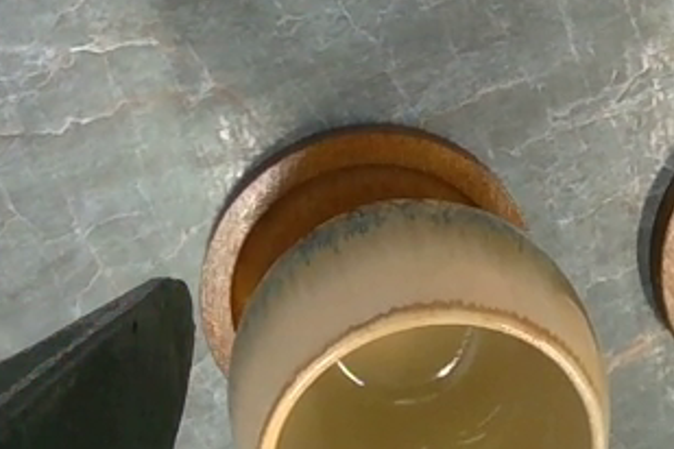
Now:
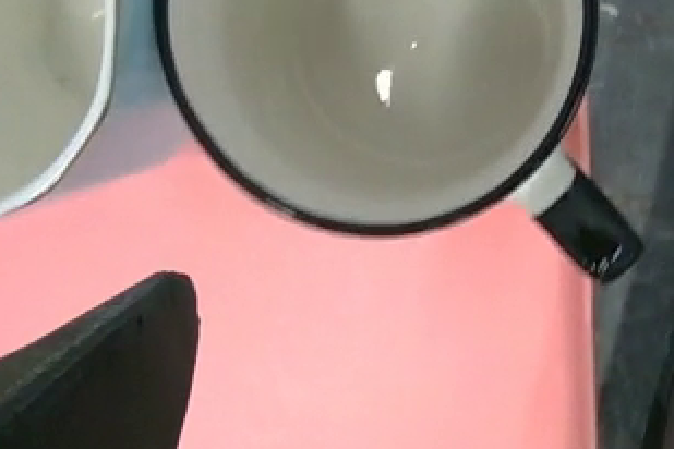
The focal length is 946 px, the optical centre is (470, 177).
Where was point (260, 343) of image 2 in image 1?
out of view
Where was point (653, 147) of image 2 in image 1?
out of view
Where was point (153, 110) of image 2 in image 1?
out of view
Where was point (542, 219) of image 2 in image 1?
out of view
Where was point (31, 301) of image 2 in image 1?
out of view
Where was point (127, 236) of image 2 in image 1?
out of view
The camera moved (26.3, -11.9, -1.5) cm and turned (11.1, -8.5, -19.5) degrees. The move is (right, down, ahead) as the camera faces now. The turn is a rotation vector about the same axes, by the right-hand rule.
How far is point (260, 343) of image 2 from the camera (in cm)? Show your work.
In image 1: out of view, so can't triangulate
Depth by eye ≈ 29.3 cm
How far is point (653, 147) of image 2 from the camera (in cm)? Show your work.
In image 1: out of view, so can't triangulate
Depth by eye ≈ 28.5 cm
